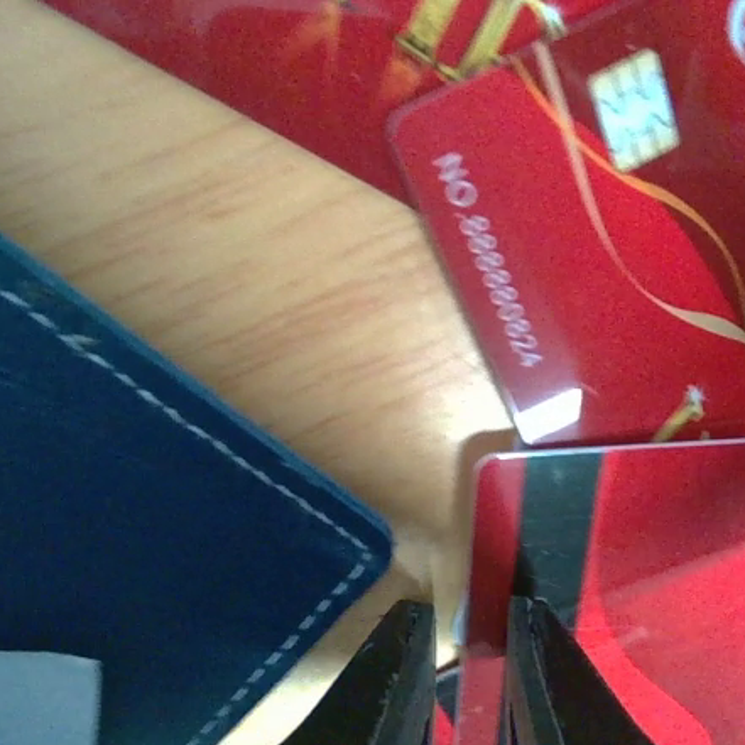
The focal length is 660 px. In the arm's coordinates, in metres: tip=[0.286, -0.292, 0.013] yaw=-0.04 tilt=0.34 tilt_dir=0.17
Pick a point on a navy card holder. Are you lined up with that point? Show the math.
Navy card holder: pixel (125, 527)
Spot straight below the gripper: (468, 628)
Error right in the image ≈ -0.041 m
Error up in the image ≈ 0.026 m
Image right, in the arm's axes = (cos(yaw), sin(yaw)) = (cos(-0.04), sin(-0.04)) = (0.999, -0.040)
Image up, in the arm's axes = (-sin(yaw), cos(yaw)) = (0.040, 0.999)
Move = error right * image right + error up * image up = -0.041 * (0.999, -0.040) + 0.026 * (0.040, 0.999) = (-0.040, 0.028) m
New position = tip + move = (0.286, -0.292) + (-0.040, 0.028) = (0.246, -0.264) m
Length of the move = sqrt((-0.040)^2 + 0.028^2) = 0.049 m
Lined up (within 0.02 m)? 0.049 >= 0.02, so no
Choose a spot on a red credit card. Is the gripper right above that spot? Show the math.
Red credit card: pixel (636, 195)
Spot straight below the gripper: (468, 628)
Error right in the image ≈ 0.021 m
Error up in the image ≈ 0.061 m
Image right, in the arm's axes = (cos(yaw), sin(yaw)) = (cos(-0.04), sin(-0.04)) = (0.999, -0.040)
Image up, in the arm's axes = (-sin(yaw), cos(yaw)) = (0.040, 0.999)
Move = error right * image right + error up * image up = 0.021 * (0.999, -0.040) + 0.061 * (0.040, 0.999) = (0.023, 0.060) m
New position = tip + move = (0.286, -0.292) + (0.023, 0.060) = (0.309, -0.232) m
Length of the move = sqrt(0.023^2 + 0.060^2) = 0.064 m
Lined up (within 0.02 m)? 0.064 >= 0.02, so no
